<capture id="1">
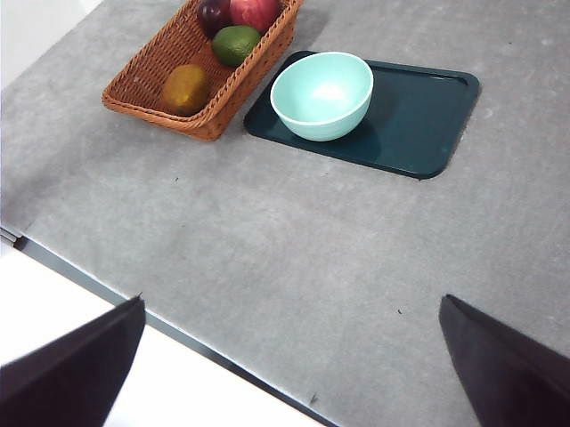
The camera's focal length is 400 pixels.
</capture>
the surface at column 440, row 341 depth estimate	34.4 cm
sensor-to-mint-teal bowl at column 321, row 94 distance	51.5 cm
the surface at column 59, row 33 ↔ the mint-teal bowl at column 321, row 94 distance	62.5 cm
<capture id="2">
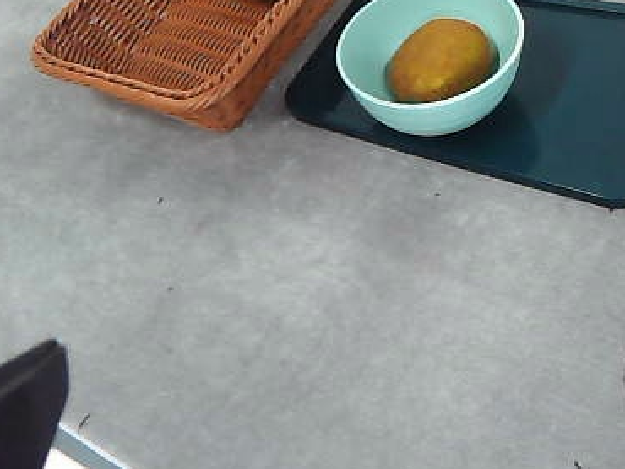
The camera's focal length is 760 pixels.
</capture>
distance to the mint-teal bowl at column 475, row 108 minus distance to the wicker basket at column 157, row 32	-19.9 cm
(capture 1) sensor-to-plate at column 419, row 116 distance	47.7 cm
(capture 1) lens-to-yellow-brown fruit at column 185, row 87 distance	53.9 cm
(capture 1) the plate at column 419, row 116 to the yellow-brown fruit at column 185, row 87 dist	30.4 cm
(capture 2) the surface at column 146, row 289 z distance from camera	50.3 cm
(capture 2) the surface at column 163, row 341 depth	47.5 cm
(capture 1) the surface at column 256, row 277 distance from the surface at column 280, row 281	2.6 cm
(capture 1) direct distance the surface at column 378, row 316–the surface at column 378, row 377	5.3 cm
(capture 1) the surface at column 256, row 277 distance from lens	41.8 cm
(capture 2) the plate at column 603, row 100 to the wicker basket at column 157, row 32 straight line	36.7 cm
